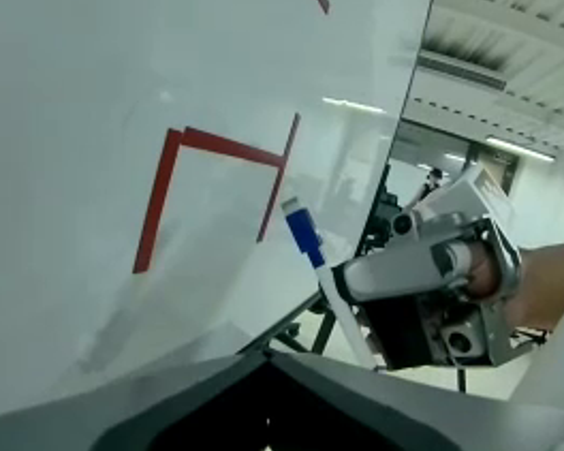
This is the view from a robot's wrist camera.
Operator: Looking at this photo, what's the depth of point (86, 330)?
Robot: Point (86, 330) lies at roughly 14.7 cm from the camera.
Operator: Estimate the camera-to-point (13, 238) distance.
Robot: Relative to the camera, point (13, 238) sits at a depth of 9.9 cm.
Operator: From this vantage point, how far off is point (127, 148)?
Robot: Point (127, 148) is at a depth of 13.2 cm.
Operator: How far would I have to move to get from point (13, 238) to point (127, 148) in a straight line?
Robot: The distance of point (13, 238) from point (127, 148) is about 6.0 cm.
